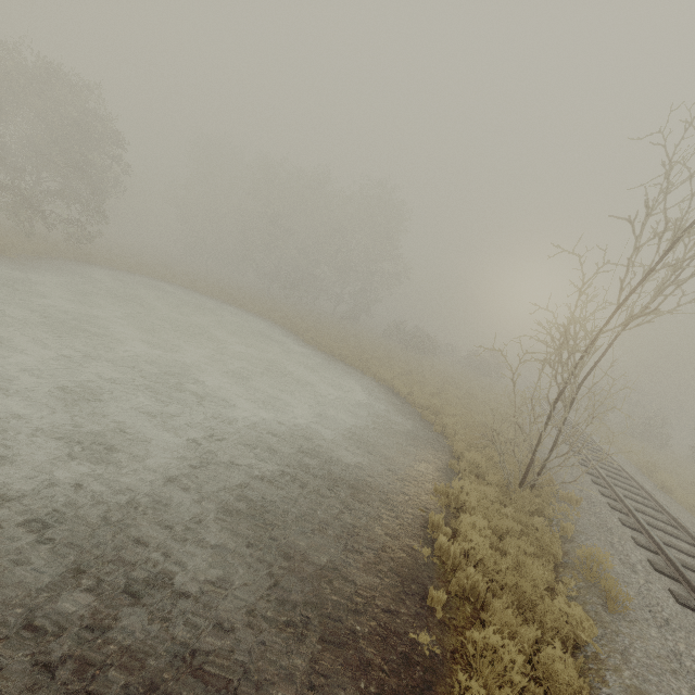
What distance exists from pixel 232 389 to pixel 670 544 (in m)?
12.6

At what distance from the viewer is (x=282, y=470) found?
298 inches

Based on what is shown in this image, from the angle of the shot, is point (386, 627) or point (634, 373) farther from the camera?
point (634, 373)

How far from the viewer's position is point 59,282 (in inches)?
666

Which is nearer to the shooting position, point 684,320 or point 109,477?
point 109,477

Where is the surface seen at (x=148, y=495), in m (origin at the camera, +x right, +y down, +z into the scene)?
(-3.21, 2.39, 5.60)

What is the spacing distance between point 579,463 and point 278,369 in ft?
41.9

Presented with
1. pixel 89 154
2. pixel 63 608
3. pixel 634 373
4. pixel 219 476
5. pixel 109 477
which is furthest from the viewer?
pixel 634 373

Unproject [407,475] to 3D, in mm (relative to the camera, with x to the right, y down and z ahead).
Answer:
(1618, 3425, 9328)

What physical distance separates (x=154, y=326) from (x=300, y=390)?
7.45m

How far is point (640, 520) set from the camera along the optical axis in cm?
915

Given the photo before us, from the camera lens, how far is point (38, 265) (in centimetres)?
1889

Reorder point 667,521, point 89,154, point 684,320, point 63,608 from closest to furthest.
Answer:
point 63,608 < point 667,521 < point 89,154 < point 684,320

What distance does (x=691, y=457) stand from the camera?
91.5ft

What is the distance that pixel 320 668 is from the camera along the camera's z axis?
3.91 metres

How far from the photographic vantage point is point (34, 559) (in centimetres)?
405

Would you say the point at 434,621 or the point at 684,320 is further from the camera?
the point at 684,320

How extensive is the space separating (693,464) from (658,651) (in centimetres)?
2767

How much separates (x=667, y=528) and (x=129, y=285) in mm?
28022
